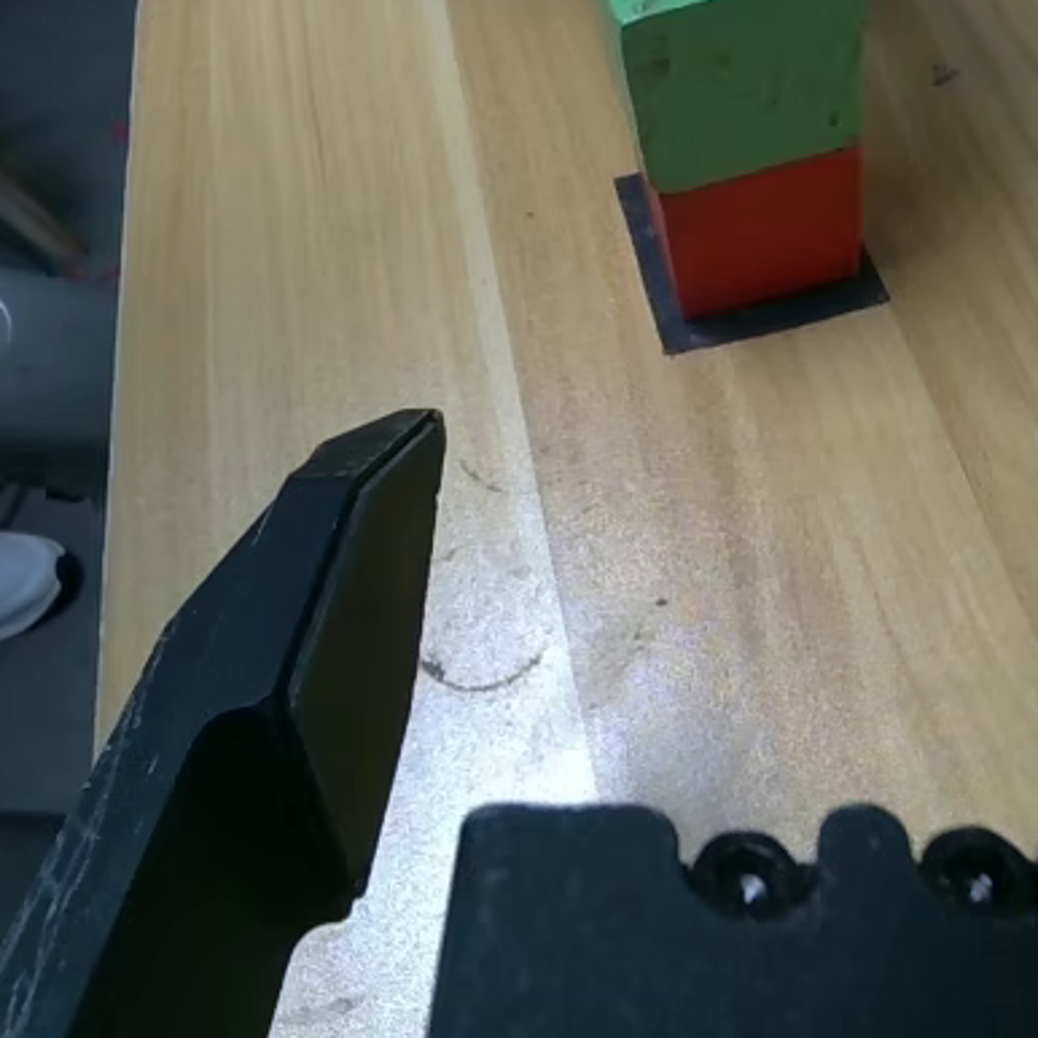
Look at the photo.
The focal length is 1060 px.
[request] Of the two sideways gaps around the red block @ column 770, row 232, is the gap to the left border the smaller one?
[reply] No.
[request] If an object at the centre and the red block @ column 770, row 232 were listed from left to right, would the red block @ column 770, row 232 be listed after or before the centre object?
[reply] After.
